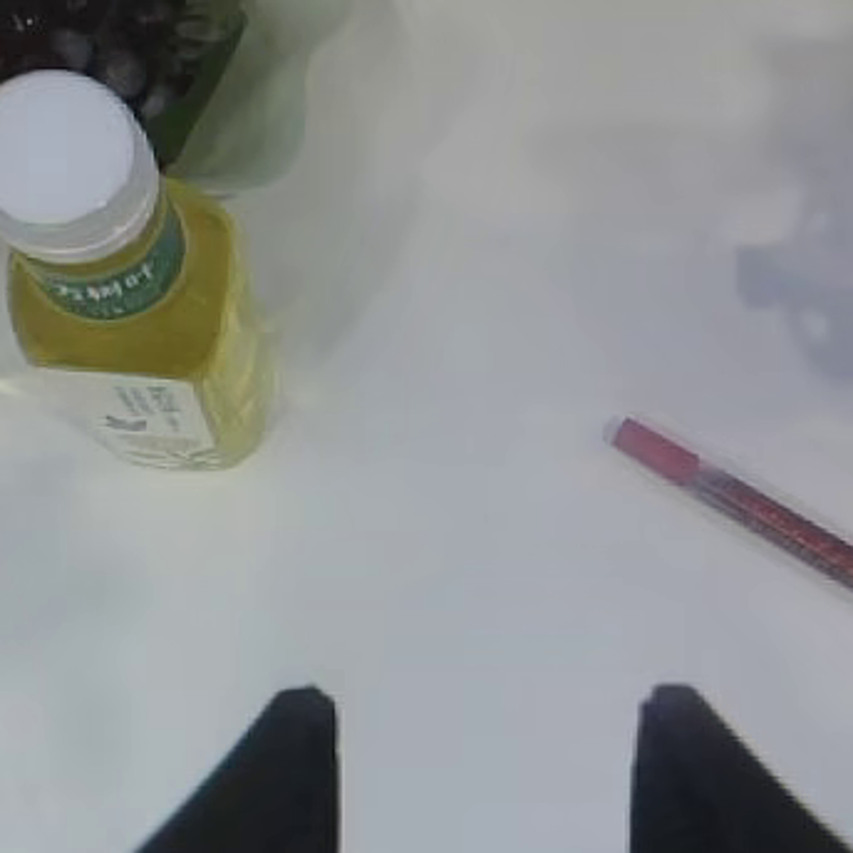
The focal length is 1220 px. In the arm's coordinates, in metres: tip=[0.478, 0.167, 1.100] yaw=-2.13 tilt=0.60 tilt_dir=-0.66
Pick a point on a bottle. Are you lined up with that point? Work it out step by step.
Bottle: pixel (130, 306)
Where the gripper would land, going straight down: (408, 740)
Offset right in the picture ≈ -0.079 m
Offset up in the picture ≈ 0.112 m
Picture right, in the arm's axes = (cos(yaw), sin(yaw)) = (cos(-2.13), sin(-2.13)) = (-0.531, -0.848)
Picture up, in the arm's axes = (-sin(yaw), cos(yaw)) = (0.848, -0.531)
Move = offset right × picture right + offset up × picture up = -0.079 × (-0.531, -0.848) + 0.112 × (0.848, -0.531) = (0.137, 0.008) m
Target = tip + move = (0.478, 0.167) + (0.137, 0.008) = (0.615, 0.175) m
Distance to move = √(0.137² + 0.008²) = 0.137 m
Lined up (within 0.02 m)? 0.137 ≥ 0.02, so no
